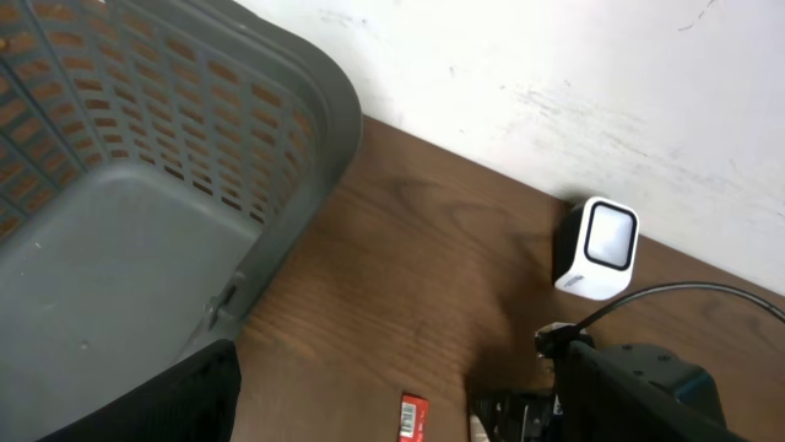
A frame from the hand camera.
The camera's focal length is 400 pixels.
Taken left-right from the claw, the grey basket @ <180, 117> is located 203mm left.
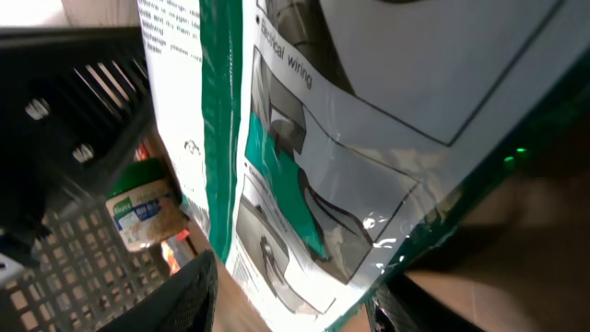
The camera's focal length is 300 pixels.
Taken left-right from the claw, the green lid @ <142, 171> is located 153mm left.
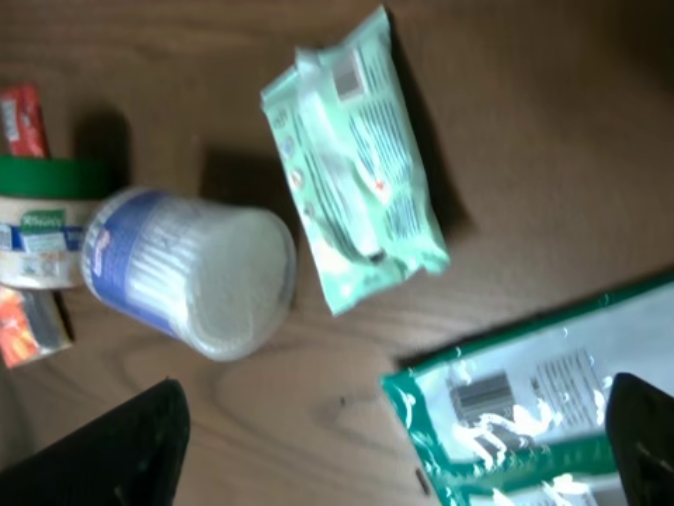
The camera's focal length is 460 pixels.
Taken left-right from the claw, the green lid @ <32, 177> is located 218mm left.
